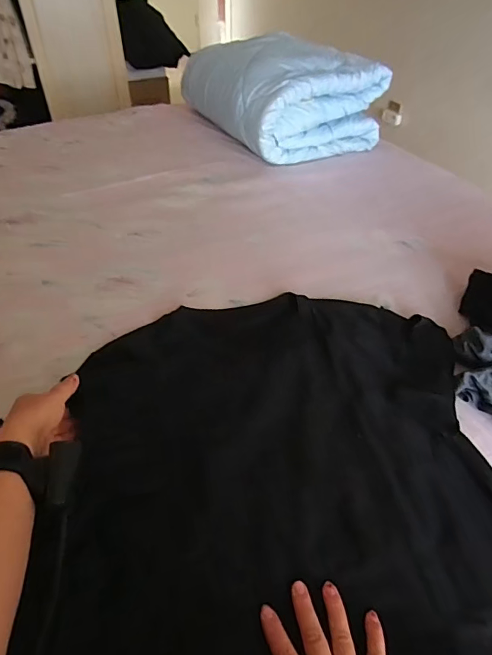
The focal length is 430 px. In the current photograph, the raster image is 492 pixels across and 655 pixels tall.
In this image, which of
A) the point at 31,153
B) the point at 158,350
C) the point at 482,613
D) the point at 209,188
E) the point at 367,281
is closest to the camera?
the point at 482,613

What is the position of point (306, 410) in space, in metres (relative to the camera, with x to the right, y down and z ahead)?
(0.083, 0.114, 0.587)

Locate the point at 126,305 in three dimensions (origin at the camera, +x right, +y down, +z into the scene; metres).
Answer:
(-0.206, -0.038, 0.738)

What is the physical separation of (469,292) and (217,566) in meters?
0.58

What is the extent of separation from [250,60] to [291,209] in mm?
515

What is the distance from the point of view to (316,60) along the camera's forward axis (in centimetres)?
115.9

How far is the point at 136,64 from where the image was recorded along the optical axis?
2491 mm

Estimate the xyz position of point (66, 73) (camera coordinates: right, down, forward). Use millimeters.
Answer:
(-857, -1216, 2044)

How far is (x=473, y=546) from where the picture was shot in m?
0.47

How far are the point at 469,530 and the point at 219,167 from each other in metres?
0.98

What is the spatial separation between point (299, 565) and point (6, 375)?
47.5 cm

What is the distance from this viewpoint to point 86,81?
2.09 m

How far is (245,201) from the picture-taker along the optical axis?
102.9 cm

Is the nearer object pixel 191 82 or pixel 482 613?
pixel 482 613

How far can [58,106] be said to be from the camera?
2119 mm

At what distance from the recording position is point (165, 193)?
1033 millimetres

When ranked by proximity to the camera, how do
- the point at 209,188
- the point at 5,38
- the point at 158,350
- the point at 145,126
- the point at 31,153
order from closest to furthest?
the point at 158,350 < the point at 209,188 < the point at 31,153 < the point at 145,126 < the point at 5,38

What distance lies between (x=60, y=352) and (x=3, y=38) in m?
1.95

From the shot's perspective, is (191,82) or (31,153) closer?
(31,153)

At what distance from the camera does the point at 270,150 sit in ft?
3.68

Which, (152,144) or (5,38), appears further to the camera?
(5,38)

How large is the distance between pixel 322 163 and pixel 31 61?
1640 mm

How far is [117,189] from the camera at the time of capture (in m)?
1.05
